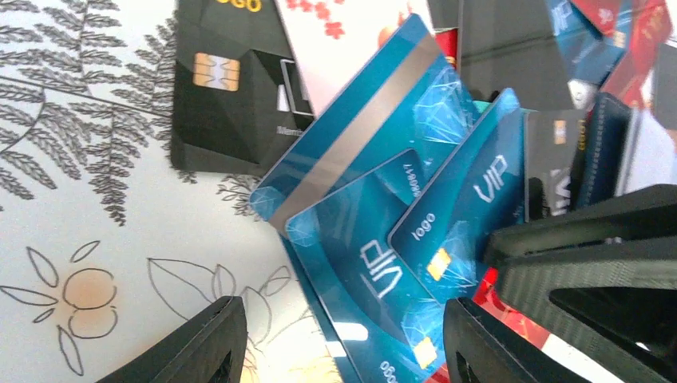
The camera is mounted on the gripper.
In order to be centred horizontally, the blue VIP card at (469, 203) would have to be shifted to the left.
Carrying the blue VIP card at (469, 203) to the black VIP card at (243, 115) means a horizontal move to the left in the frame.
The vertical direction in the image that takes the gripper away from the black VIP card at (243, 115) is down.
